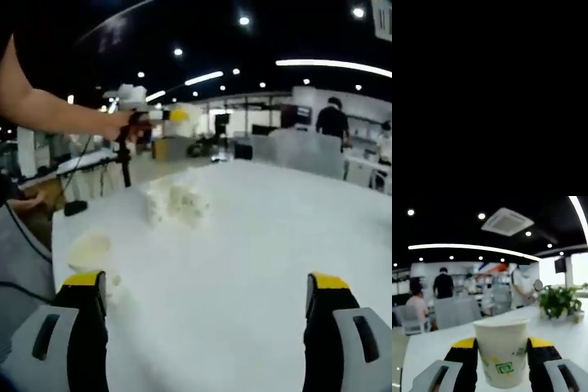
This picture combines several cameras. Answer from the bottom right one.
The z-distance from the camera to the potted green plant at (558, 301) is 22.0in.
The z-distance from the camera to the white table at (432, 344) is 20.5in.
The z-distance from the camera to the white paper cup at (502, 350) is 3.3in.
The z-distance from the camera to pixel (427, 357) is 15.1in.
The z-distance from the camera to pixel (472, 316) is 39.0in.
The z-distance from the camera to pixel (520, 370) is 3.3in.
